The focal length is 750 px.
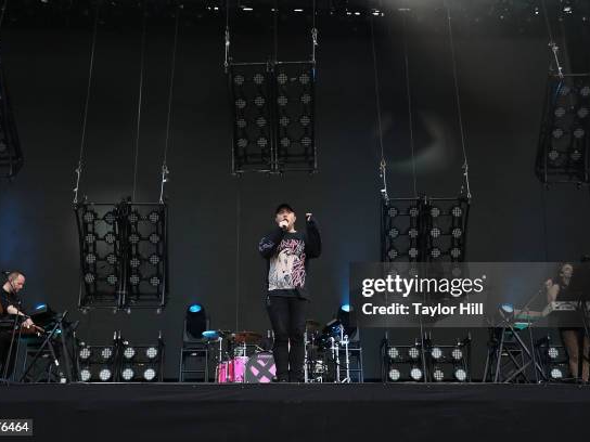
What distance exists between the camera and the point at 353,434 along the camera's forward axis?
4323 mm

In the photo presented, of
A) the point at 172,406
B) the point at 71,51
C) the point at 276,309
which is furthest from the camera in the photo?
the point at 71,51

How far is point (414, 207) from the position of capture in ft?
30.0

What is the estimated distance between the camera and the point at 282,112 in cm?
922

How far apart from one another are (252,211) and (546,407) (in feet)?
20.4

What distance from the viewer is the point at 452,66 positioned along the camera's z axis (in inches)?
422

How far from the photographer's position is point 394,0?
1046 cm

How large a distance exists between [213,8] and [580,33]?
5.11m

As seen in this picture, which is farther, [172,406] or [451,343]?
[451,343]

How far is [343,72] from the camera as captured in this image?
10716 millimetres

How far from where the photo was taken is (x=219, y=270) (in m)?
9.94

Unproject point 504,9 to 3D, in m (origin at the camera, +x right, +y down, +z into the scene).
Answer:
(2.92, -2.95, 10.45)

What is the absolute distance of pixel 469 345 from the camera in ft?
28.9

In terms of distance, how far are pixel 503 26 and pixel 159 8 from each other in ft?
16.1

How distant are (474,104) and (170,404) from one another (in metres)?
7.51

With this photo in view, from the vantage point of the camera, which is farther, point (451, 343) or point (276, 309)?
point (451, 343)

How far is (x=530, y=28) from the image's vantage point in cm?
1071

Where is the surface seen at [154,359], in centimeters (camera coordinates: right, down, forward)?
(-169, 166, 900)

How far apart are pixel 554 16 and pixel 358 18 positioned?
8.97 ft

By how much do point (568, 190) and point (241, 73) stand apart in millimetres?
4660

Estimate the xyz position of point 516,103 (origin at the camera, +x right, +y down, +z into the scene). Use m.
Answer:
(3.10, -1.65, 10.52)

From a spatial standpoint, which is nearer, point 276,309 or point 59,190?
point 276,309

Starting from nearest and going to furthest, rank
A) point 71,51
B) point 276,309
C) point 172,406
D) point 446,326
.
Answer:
point 172,406
point 276,309
point 446,326
point 71,51
